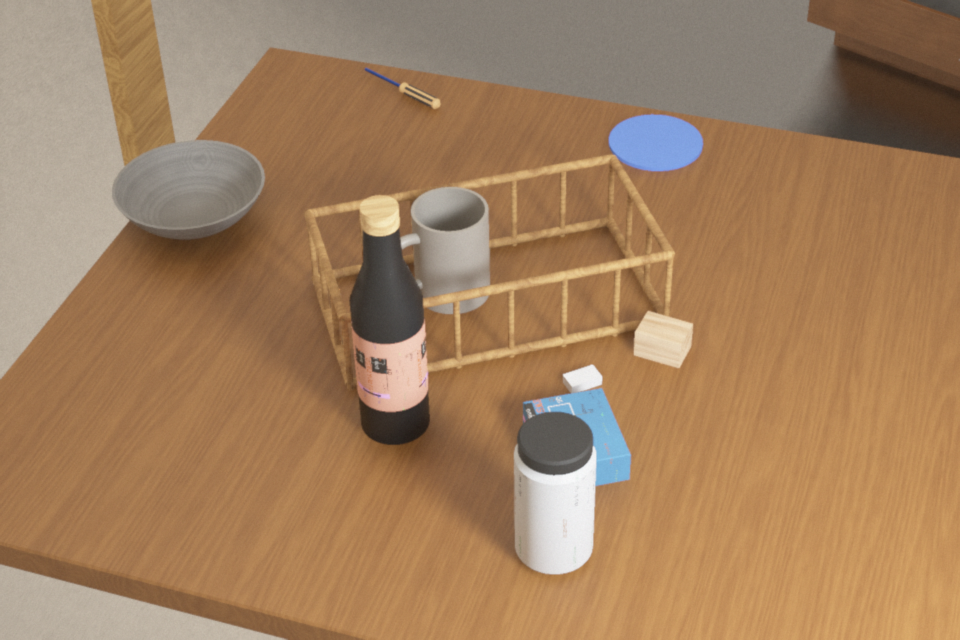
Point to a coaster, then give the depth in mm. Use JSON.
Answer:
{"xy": [655, 142], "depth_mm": 1693}

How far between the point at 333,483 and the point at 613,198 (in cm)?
43.0

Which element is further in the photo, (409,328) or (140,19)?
(140,19)

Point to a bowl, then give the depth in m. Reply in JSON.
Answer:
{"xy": [188, 188], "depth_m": 1.645}

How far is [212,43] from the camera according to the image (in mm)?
3660

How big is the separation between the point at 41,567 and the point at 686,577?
1.698 feet

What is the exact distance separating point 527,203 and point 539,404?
32.8 centimetres

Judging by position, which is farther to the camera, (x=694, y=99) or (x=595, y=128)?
(x=694, y=99)

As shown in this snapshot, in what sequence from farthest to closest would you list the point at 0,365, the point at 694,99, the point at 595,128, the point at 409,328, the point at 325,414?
the point at 694,99 > the point at 0,365 > the point at 595,128 > the point at 325,414 > the point at 409,328

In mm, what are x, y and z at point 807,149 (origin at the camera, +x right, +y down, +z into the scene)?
(345, -180, 1684)

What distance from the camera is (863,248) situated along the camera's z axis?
5.104 ft

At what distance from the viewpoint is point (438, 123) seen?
173.5 centimetres

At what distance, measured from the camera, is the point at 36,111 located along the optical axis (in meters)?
3.460

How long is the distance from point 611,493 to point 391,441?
7.60 inches

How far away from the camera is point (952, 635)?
1201 millimetres

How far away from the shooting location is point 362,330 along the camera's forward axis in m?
1.289

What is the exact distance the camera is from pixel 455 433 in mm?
1374

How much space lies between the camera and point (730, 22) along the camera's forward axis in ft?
12.086

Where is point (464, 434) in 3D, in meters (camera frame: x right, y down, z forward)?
(-0.013, 0.098, 1.373)
